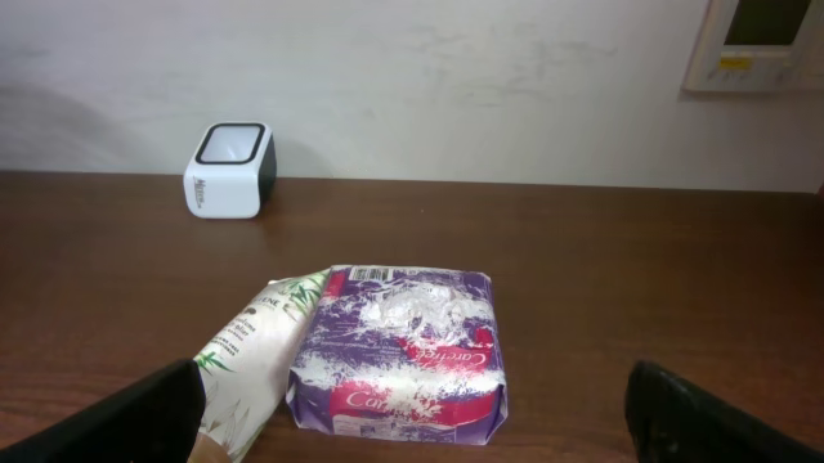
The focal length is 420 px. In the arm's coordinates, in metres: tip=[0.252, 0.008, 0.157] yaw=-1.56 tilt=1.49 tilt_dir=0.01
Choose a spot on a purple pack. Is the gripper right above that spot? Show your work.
Purple pack: pixel (395, 374)
Spot straight below the gripper: below the image
Offset right in the image ≈ -0.008 m
Offset up in the image ≈ 0.104 m
Image right, in the arm's axes = (cos(yaw), sin(yaw)) = (cos(-1.56), sin(-1.56)) = (0.011, -1.000)
Image up, in the arm's axes = (-sin(yaw), cos(yaw)) = (1.000, 0.011)
Move = offset right × image right + offset up × image up = -0.008 × (0.011, -1.000) + 0.104 × (1.000, 0.011) = (0.104, 0.009) m
New position = tip + move = (0.252, 0.008) + (0.104, 0.009) = (0.356, 0.017) m
Length of the move = √(0.104² + 0.009²) = 0.104 m
Lined up (within 0.02 m)? 0.104 ≥ 0.02, so no
